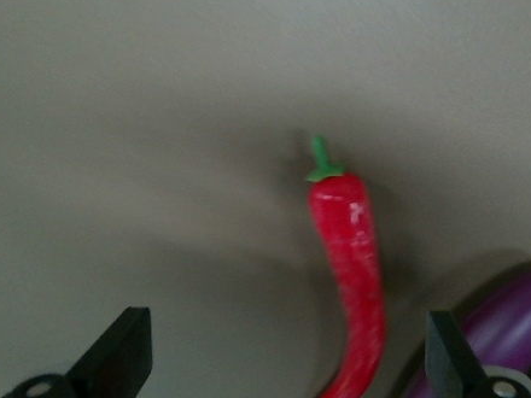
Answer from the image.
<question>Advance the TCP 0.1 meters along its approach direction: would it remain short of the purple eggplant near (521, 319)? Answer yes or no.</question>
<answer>no</answer>
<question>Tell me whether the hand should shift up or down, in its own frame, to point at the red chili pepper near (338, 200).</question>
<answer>up</answer>
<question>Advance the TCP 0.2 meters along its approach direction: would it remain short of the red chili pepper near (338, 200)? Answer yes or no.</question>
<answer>no</answer>
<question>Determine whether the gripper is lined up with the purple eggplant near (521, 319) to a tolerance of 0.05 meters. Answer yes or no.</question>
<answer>no</answer>
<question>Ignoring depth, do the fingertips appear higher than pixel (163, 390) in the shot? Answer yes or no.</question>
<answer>yes</answer>
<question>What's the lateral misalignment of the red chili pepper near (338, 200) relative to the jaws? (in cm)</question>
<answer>right 1.9 centimeters</answer>
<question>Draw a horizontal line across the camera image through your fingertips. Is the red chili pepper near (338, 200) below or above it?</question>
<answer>above</answer>
